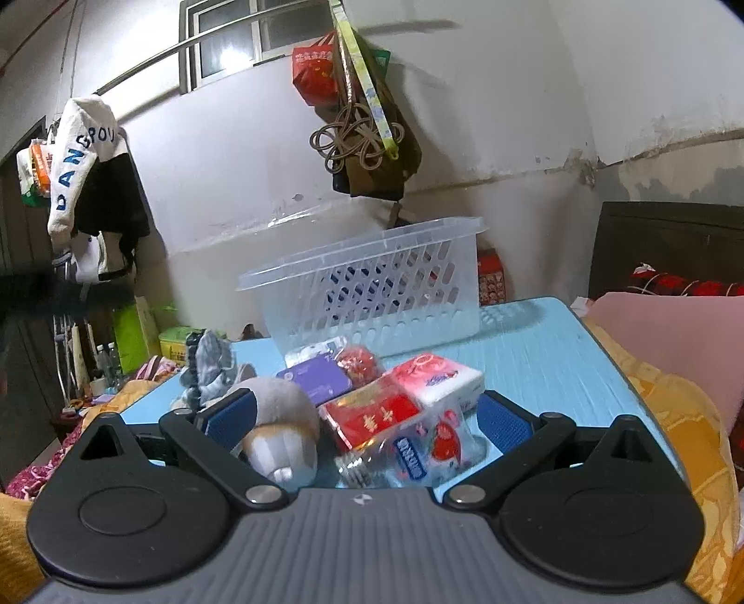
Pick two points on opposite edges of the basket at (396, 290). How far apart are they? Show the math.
Physical size ~ 23.7 cm
Edges: (264, 318), (476, 273)
Size in pixels = sqrt((476 - 264)**2 + (318 - 273)**2) = 217 px
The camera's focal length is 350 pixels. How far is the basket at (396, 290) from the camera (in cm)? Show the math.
Distance = focal length * physical size / size in pixels = 350 * 23.7 / 217 = 38.2 cm
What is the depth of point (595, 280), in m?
1.123
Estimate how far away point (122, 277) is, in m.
1.202
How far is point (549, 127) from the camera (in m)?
1.075
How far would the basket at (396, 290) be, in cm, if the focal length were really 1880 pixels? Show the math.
Distance = focal length * physical size / size in pixels = 1880 * 23.7 / 217 = 205.3 cm
